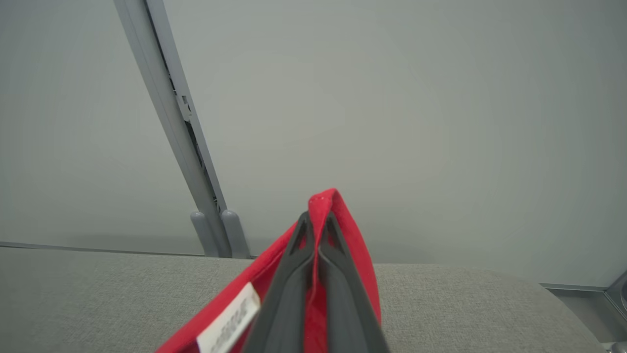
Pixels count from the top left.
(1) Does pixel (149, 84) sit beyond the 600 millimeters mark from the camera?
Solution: no
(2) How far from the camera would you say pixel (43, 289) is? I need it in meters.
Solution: Around 0.264 meters.
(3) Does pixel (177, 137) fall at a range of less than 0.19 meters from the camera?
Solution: no
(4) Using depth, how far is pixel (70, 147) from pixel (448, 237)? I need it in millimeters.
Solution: Just about 838 millimeters.
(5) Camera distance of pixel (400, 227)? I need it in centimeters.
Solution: It's roughly 51.2 centimeters from the lens.
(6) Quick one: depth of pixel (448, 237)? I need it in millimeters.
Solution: Looks like 506 millimeters.
